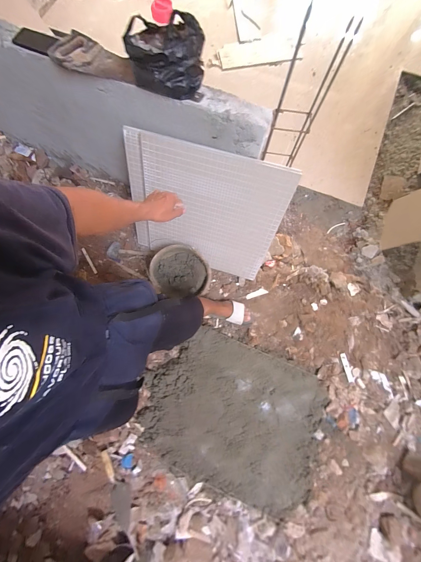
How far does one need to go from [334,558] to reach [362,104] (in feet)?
8.56

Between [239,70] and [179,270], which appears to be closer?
[179,270]

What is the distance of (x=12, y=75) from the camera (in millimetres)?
875

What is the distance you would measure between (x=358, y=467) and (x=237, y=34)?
2857 millimetres

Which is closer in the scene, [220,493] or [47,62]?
[47,62]

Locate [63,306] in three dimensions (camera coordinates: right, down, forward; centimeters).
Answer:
(-16.4, 2.8, 25.2)

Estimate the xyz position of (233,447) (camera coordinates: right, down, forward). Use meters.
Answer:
(0.104, 0.755, 1.079)

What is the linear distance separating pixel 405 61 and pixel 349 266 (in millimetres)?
1678

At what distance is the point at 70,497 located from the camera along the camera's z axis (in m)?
1.04

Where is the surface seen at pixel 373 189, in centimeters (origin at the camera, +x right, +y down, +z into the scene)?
(104.6, -58.7, 148.7)

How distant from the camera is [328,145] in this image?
1.51 meters

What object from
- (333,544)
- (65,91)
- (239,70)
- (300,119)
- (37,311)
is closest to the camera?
(37,311)

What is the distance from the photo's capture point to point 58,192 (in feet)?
1.03

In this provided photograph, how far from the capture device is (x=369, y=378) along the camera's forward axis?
1.19 metres

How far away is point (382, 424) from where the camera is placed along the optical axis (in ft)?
3.78

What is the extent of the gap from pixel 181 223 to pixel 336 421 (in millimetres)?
1218

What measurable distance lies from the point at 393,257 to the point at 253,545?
164.4 cm

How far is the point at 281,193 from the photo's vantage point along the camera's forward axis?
85.6 cm

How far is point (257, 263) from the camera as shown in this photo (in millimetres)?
1150

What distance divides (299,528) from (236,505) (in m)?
0.29

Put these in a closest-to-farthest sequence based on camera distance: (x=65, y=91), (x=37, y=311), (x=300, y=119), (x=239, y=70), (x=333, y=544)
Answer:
(x=37, y=311), (x=300, y=119), (x=65, y=91), (x=333, y=544), (x=239, y=70)

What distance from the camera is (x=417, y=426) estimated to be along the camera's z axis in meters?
1.15
